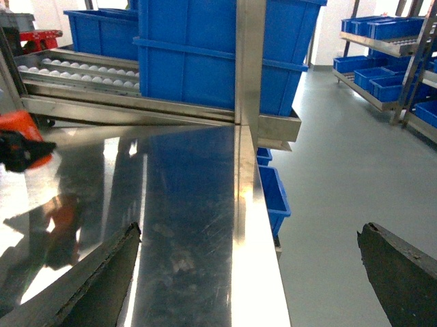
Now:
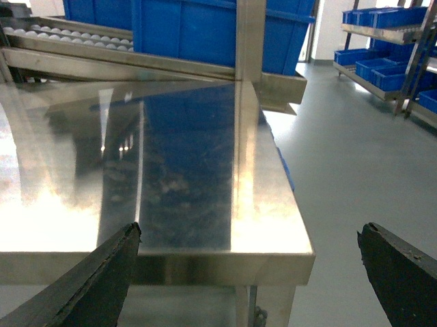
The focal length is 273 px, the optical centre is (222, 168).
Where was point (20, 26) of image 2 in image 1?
[32, 62]
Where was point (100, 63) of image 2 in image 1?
[109, 109]
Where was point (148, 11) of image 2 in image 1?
[154, 60]
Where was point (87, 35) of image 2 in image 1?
[94, 67]
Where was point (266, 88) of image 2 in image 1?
[263, 128]
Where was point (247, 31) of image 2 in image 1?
[245, 83]
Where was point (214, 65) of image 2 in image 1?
[215, 108]
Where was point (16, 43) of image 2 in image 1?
[33, 91]
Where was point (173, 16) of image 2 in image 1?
[177, 64]
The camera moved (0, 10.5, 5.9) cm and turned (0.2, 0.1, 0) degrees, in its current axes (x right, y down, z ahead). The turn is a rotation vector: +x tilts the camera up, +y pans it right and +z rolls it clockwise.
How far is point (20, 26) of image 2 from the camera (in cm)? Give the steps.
In image 1: (32, 62)
Lens distortion: small
Corrected for the turn = (32, 62) rotated by (-0.2, -0.1, 0) degrees = (32, 63)
Disparity in y = 63 - 26 = 37 px
Pixels from centre = 63 - 168 = -105 px
Depth = (focal length * move down - pixels from centre * move ahead) / disparity = (273 * 10.5 - (-105) * 5.9) / 37 = (2866.5 - (-619.5)) / 37 = 3486 / 37 = 94.2 cm
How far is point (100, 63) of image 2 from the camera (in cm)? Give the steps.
In image 1: (109, 109)
Lens distortion: small
Corrected for the turn = (109, 109) rotated by (-0.2, -0.1, 0) degrees = (109, 110)
Disparity in y = 110 - 63 = 47 px
Pixels from centre = 110 - 168 = -58 px
Depth = (focal length * move down - pixels from centre * move ahead) / disparity = (273 * 10.5 - (-58) * 5.9) / 47 = (2866.5 - (-342.2)) / 47 = 3208.7 / 47 = 68.3 cm
